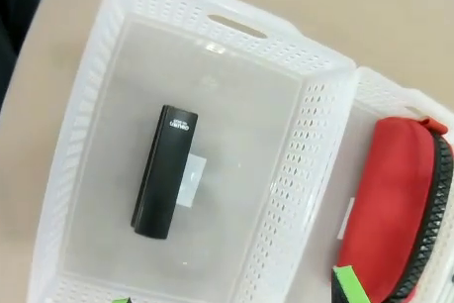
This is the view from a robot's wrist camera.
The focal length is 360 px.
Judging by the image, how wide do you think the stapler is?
0.030 meters
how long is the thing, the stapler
0.108 meters
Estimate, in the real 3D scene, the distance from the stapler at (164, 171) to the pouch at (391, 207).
0.223 meters
